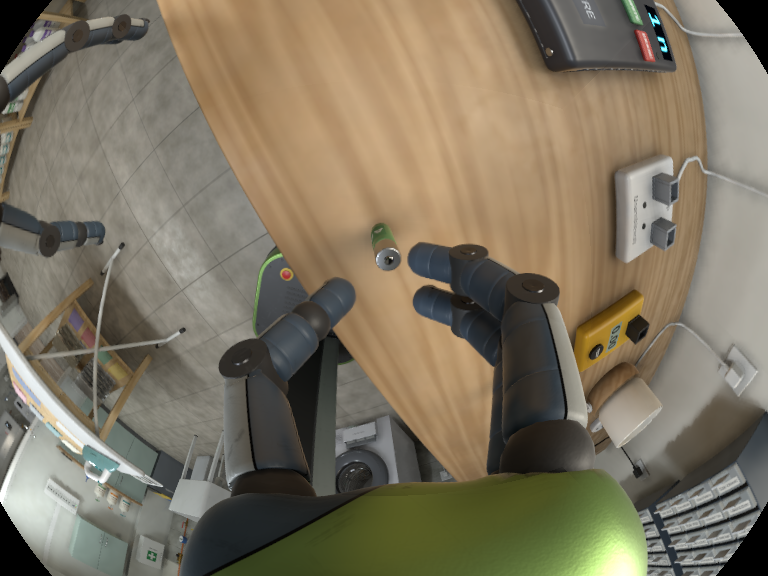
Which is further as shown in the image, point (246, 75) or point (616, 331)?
point (616, 331)

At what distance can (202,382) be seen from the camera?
1.486 meters

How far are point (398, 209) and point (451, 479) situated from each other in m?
2.183

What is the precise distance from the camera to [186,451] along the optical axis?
2.097 m

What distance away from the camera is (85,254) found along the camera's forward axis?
906 millimetres

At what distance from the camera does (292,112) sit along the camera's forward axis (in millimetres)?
135

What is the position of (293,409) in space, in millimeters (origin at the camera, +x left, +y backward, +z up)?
(261, -678, -350)

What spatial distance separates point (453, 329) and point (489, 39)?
0.196 metres

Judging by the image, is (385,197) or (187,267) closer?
(385,197)

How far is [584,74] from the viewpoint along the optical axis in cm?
12.3

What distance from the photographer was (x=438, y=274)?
10.6 centimetres

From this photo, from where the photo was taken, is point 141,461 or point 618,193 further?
point 141,461

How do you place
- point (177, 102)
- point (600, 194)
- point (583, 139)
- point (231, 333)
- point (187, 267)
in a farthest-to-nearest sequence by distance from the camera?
point (231, 333) > point (187, 267) > point (177, 102) > point (600, 194) > point (583, 139)

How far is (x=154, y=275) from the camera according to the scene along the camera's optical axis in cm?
106.7

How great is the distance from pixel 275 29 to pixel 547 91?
0.648 feet

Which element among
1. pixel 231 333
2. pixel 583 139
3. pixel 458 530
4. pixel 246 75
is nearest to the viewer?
pixel 458 530

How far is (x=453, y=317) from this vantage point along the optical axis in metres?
0.113

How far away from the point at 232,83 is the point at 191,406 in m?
2.399

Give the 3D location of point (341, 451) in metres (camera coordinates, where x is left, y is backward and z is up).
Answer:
(0.305, -1.638, -1.175)

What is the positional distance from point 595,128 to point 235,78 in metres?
0.282

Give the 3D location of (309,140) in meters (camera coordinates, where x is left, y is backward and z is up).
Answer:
(0.047, -0.146, 0.094)

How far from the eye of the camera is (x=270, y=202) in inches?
6.43

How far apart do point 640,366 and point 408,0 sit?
71.1 cm
